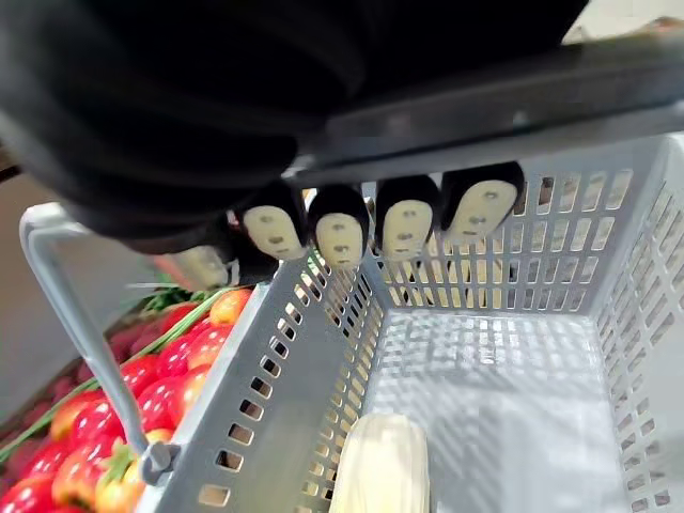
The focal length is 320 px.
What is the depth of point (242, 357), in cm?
19.9
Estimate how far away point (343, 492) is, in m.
0.246
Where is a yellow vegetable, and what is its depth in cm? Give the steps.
Pixel: (383, 478)
Endpoints: (340, 463), (426, 463)
Apparent span = 426 − 340 = 86 px
True span ≈ 6.7 cm
Distance from the camera = focal length × true span / apparent span = 320 × 6.7 / 86 = 24.9 cm
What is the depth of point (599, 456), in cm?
25.4
